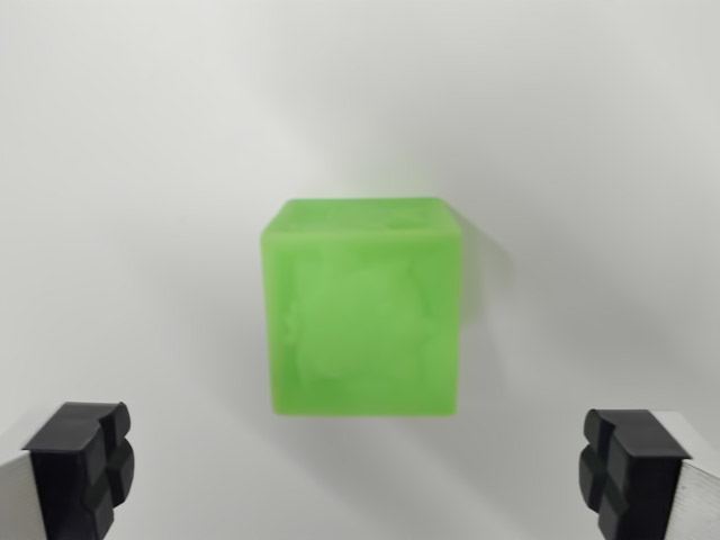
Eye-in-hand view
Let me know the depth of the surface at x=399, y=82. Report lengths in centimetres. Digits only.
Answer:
18.8
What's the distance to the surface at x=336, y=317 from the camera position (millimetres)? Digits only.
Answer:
157
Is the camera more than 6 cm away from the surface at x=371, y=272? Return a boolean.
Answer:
true
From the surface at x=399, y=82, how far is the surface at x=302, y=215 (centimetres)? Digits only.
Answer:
5.6
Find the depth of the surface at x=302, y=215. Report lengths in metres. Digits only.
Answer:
0.175
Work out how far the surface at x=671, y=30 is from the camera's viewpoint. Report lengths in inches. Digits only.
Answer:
7.2
